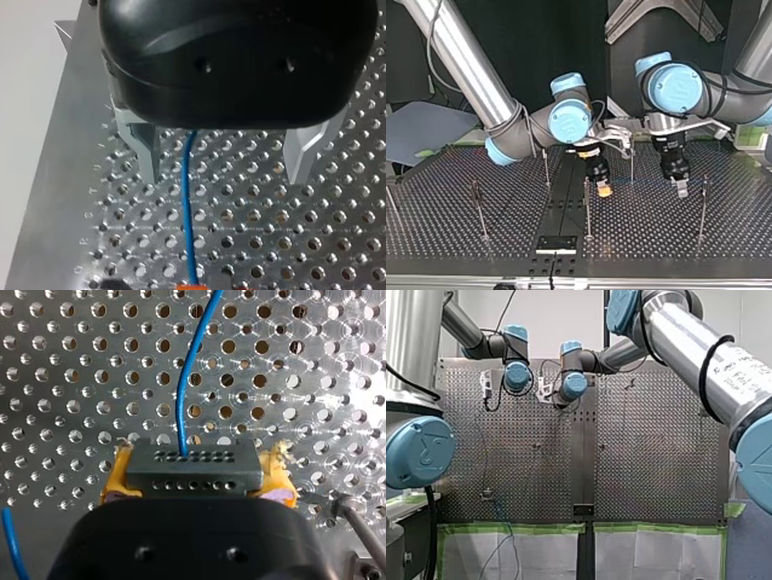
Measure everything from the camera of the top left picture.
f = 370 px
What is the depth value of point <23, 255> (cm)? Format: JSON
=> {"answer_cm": 26.4}
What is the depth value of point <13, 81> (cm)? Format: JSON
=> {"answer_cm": 36.4}
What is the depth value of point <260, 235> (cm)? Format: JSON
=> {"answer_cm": 25.9}
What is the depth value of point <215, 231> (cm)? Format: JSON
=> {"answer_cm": 26.3}
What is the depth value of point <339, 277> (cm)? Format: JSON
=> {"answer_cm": 24.1}
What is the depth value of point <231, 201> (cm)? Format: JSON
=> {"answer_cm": 27.3}
